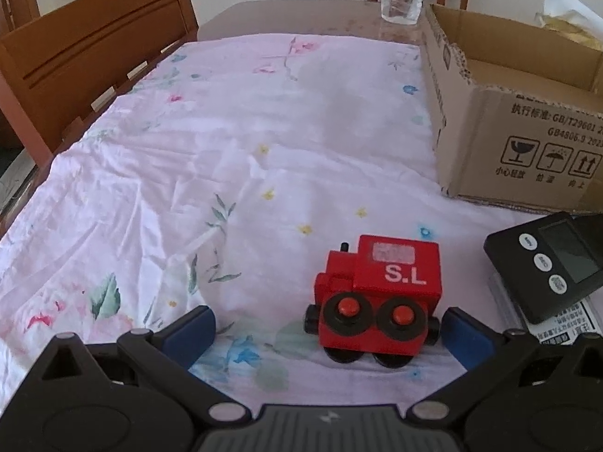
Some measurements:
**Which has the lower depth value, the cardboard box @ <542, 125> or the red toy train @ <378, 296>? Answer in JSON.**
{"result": "red toy train"}

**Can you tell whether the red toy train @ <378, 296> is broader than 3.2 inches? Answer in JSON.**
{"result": false}

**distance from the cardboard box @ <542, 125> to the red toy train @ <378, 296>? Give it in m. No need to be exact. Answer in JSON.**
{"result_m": 0.13}

